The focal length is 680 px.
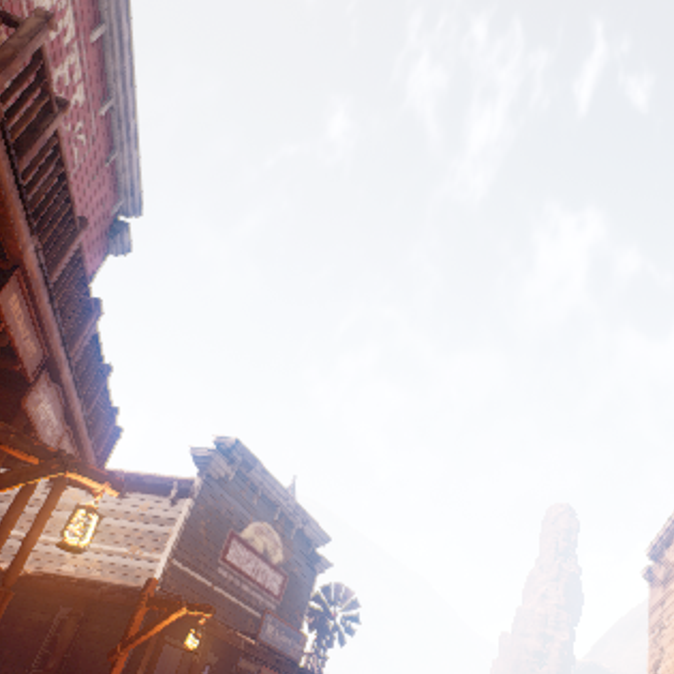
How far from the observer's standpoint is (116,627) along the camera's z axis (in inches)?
755

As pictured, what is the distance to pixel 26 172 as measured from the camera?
6.97m

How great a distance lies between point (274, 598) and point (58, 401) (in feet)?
59.1

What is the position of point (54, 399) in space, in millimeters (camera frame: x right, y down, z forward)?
(-3516, 774, 9580)

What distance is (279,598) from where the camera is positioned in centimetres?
2585

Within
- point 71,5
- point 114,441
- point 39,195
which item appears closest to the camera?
point 39,195

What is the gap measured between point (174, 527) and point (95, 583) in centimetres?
310

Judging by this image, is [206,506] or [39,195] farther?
[206,506]

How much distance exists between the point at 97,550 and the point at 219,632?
4.54 m

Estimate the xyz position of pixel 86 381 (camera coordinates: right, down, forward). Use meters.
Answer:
(-3.67, 0.65, 11.23)

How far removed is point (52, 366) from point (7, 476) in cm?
325

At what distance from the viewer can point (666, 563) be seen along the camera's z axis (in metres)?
28.9

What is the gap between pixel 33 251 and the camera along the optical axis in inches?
287

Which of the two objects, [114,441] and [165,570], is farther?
[165,570]

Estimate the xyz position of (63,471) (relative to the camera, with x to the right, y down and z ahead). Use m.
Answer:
(-2.28, 1.15, 6.44)

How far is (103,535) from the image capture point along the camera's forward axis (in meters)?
21.0

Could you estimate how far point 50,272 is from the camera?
8284 millimetres

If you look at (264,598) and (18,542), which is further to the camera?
(264,598)

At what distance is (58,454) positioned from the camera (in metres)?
6.45

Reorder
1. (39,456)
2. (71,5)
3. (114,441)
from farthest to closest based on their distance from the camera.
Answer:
(114,441) > (71,5) > (39,456)

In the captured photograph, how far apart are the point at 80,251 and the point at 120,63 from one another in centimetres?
839

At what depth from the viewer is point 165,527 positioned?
67.1 feet

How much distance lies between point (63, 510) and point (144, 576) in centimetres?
385
